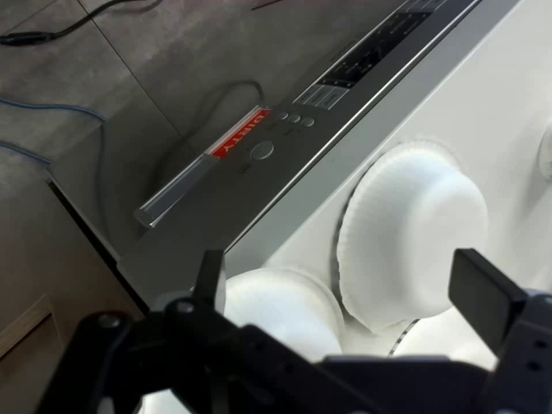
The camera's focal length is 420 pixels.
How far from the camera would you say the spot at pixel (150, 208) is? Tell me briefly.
It's roughly 14.8 in from the lens.
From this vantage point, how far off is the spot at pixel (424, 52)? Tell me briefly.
Somewhere near 14.1 in.
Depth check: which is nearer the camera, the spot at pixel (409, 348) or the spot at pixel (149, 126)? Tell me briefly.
The spot at pixel (409, 348).
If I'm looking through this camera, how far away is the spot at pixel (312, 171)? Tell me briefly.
12.1 in from the camera.
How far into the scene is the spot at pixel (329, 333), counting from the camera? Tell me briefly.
The spot at pixel (329, 333) sits about 10.2 in away.
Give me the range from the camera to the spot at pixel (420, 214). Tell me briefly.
It's 10.8 in away.
